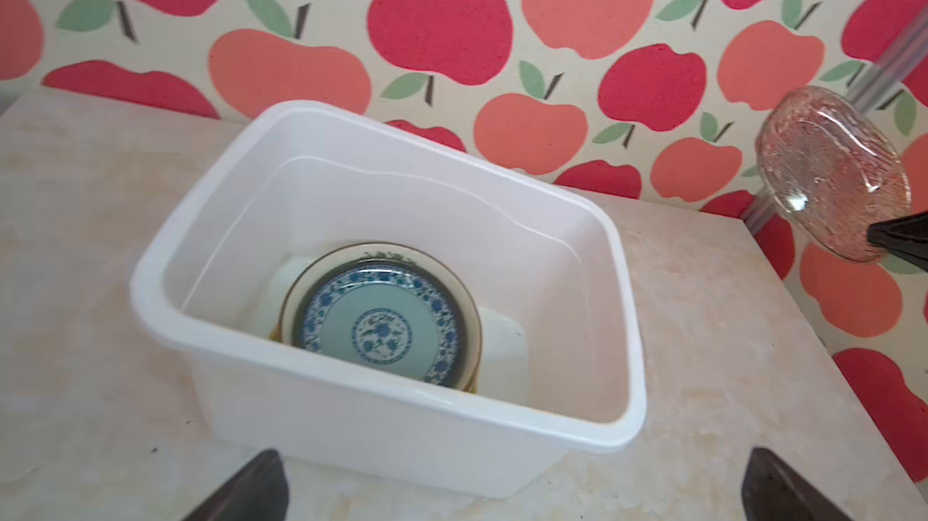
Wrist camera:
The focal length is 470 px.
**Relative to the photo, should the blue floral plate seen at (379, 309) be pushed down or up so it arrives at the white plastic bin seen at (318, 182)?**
Up

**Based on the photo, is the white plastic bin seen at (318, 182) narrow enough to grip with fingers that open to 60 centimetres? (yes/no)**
Yes

